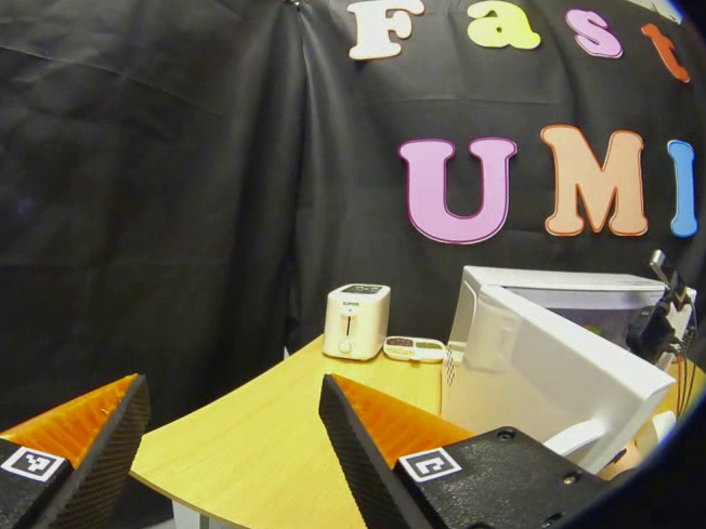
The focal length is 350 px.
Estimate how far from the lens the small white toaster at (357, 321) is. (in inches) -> Estimated at 28.5 inches.
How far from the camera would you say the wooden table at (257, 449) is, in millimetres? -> Depth: 375 millimetres.
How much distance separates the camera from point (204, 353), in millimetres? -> I'd estimate 648 millimetres.
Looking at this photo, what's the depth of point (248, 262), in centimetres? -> Close to 80.3 centimetres.
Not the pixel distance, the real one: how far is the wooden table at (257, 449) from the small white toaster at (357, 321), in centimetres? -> ~39.1 centimetres
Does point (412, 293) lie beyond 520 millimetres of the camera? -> Yep
